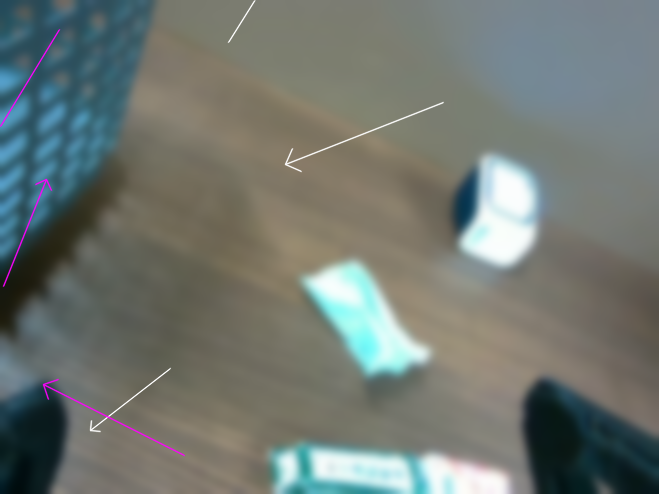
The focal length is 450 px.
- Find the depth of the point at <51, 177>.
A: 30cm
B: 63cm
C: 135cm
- A
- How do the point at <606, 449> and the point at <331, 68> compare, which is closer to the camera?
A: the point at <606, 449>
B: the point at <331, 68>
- A
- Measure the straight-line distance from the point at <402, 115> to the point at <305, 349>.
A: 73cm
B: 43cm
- B
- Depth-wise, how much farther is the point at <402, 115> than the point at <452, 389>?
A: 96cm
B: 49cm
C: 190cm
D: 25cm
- D
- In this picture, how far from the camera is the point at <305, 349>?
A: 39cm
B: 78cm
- A
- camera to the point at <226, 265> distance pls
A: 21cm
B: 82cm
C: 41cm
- C
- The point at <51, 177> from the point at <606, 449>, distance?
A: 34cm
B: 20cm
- A
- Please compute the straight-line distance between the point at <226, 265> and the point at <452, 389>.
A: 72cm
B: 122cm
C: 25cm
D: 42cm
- C
